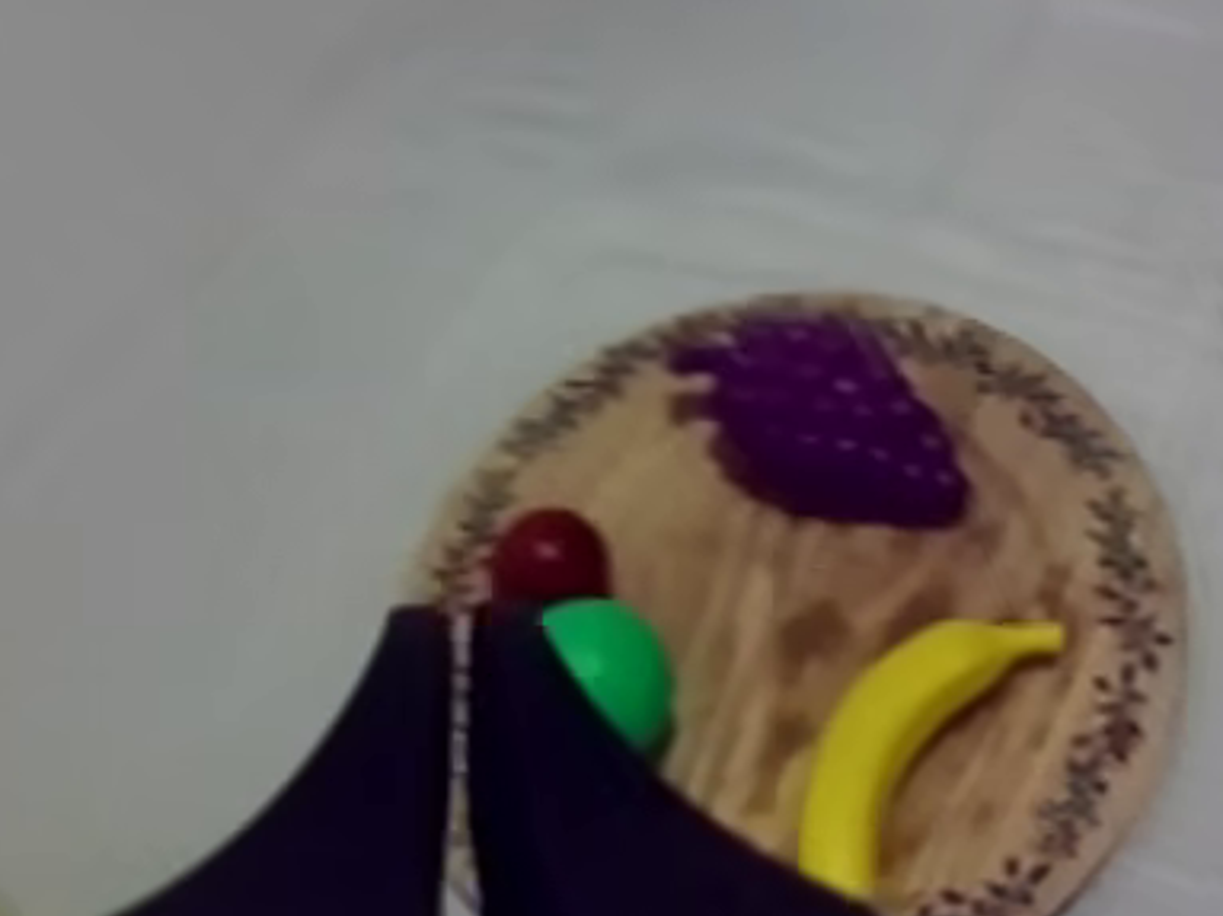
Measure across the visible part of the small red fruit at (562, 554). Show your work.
Physical size ≈ 4.9 cm
Endpoints: (491, 561), (605, 551)
Size in the image = sqrt((605 - 491)^2 + (561 - 551)^2) = 114 px
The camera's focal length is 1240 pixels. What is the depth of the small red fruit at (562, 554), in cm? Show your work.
Distance from the camera = focal length * physical size / size in the image = 1240 * 4.9 / 114 = 53.3 cm
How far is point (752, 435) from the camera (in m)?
0.516
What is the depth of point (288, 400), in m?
0.682
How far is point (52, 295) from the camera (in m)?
0.705
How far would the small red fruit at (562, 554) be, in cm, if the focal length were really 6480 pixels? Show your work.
Distance from the camera = focal length * physical size / size in the image = 6480 * 4.9 / 114 = 278.5 cm
